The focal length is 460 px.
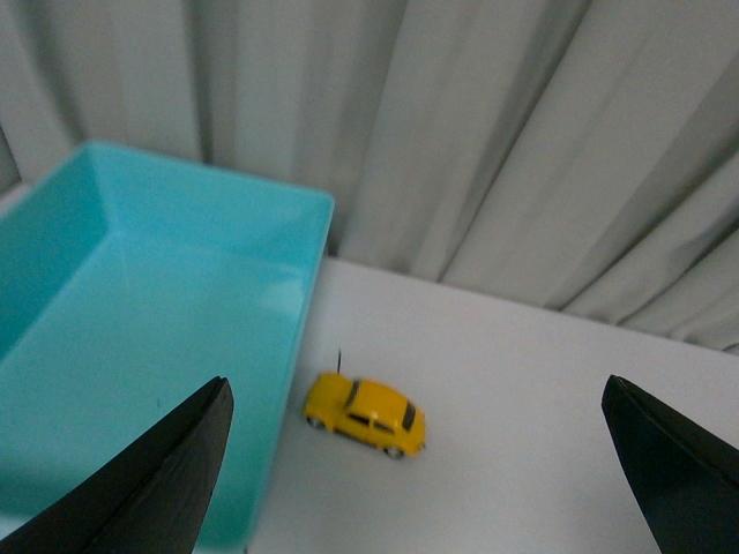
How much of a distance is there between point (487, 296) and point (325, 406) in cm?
26.3

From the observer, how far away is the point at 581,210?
0.437 metres

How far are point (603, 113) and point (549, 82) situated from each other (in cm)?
5.1

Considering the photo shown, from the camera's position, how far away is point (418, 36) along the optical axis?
34.4 centimetres

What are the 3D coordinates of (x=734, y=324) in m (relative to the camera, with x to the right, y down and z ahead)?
(0.430, 0.048, 0.536)

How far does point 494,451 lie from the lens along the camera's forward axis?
0.409 meters

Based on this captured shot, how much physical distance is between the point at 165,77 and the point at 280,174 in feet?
0.422

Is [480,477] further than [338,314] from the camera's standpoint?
No

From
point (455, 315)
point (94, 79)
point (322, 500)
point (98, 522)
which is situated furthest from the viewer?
point (455, 315)

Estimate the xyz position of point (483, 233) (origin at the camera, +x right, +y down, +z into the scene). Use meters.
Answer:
(0.118, -0.052, 0.477)

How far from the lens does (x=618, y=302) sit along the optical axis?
1.745 ft

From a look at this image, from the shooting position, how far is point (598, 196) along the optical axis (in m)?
0.424

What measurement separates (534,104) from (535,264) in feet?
0.584

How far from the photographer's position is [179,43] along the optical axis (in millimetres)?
367

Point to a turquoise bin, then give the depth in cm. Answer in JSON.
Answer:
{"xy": [151, 347], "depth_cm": 40.1}

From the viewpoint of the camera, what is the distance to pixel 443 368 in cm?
46.0

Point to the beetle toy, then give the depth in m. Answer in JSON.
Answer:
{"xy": [366, 417], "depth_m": 0.365}

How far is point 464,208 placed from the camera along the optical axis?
1.525 feet

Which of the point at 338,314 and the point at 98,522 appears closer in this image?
the point at 98,522
